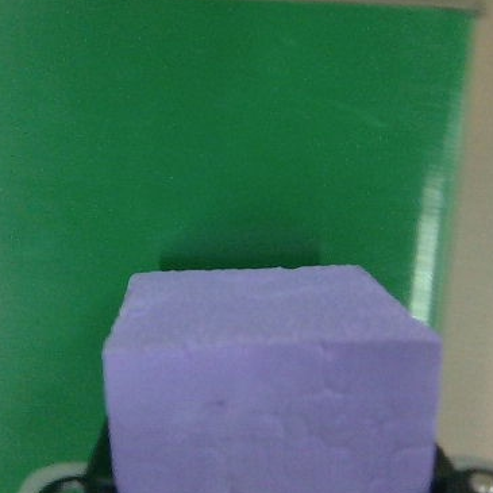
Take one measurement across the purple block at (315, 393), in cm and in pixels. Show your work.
Real span ~ 6.0 cm
Edge pixels: (107, 393), (438, 393)
Span in the image = 438 - 107 = 331 px
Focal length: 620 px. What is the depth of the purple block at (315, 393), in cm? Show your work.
Depth = focal length * real span / span in the image = 620 * 6.0 / 331 = 11.2 cm
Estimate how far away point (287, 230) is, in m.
0.176
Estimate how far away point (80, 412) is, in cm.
18.0
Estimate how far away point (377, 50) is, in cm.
17.1
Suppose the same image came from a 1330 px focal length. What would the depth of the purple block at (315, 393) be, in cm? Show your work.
Depth = focal length * real span / span in the image = 1330 * 6.0 / 331 = 24.1 cm
